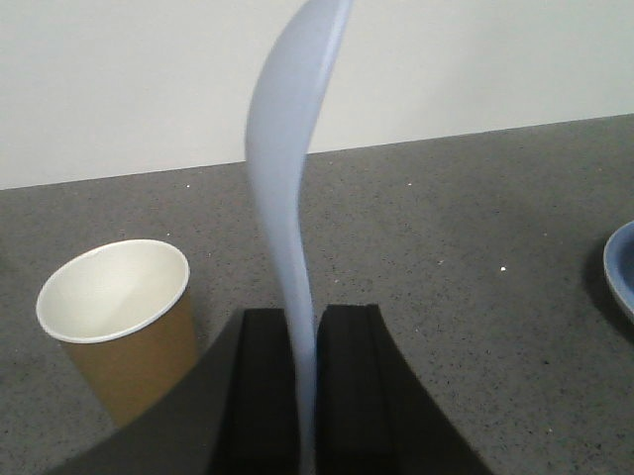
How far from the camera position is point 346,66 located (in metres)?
0.642

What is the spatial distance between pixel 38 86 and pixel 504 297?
57.7 centimetres

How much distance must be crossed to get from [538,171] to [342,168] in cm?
24.6

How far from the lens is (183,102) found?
63.7 centimetres

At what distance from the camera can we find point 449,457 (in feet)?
0.222

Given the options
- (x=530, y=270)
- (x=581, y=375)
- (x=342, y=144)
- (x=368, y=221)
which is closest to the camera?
(x=581, y=375)

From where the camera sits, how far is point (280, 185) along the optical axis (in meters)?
0.089

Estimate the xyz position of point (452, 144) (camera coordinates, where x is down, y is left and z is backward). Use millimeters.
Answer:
(-102, -206, -696)

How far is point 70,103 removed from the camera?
0.618m

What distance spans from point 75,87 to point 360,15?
0.361 meters

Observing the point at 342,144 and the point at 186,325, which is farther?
the point at 342,144

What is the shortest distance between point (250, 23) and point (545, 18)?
382mm

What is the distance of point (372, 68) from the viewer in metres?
0.648

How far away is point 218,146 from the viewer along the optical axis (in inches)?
26.69

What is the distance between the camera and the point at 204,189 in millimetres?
638

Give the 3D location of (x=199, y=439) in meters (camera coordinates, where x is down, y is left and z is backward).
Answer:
(0.030, 0.014, -0.067)

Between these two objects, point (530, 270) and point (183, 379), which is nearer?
point (183, 379)

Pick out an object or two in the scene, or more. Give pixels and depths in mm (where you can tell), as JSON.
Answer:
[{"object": "spoon", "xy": [288, 178], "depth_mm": 88}, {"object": "paper cup", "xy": [119, 327]}]
